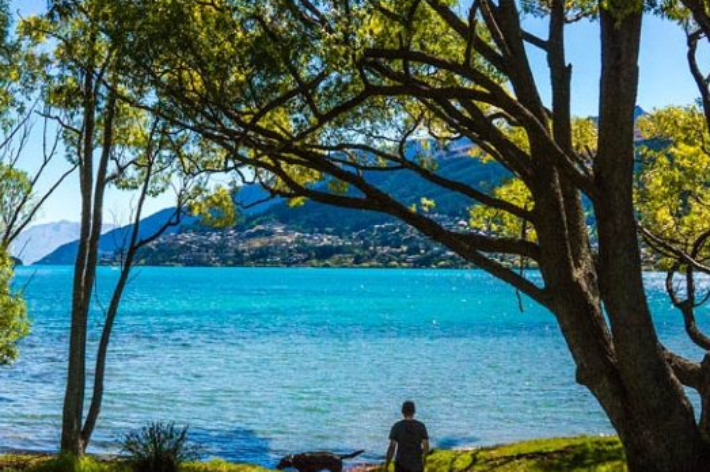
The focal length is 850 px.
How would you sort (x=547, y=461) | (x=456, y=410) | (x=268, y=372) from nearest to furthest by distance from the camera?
(x=547, y=461) → (x=456, y=410) → (x=268, y=372)

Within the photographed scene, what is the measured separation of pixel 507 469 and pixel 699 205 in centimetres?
739

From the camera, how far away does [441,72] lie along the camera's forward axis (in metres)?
16.8

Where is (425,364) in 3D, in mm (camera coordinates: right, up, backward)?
(4037, -7460, -49278)

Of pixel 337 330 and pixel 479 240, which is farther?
pixel 337 330

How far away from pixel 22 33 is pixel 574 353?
12.6m

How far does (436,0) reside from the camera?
1323 centimetres

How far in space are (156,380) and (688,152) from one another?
28.5m

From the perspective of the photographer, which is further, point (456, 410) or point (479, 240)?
point (456, 410)

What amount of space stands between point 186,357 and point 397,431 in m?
38.9

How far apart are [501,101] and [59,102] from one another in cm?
821

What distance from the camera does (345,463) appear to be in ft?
76.0

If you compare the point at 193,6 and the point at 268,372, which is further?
the point at 268,372

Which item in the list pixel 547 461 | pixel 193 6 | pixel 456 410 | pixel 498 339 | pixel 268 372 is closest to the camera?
pixel 193 6

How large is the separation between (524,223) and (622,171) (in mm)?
4617

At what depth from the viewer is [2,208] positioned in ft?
63.0

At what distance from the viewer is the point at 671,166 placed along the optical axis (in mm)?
20517

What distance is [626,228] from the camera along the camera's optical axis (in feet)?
43.1

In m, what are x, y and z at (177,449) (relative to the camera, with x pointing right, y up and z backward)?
(-3.22, -3.88, -14.96)

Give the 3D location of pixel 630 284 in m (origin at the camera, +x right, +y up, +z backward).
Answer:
(4.07, -0.74, -13.02)

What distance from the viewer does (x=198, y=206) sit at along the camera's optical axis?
18.7m

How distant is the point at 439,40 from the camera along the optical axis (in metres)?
16.4

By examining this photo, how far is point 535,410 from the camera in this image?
113ft
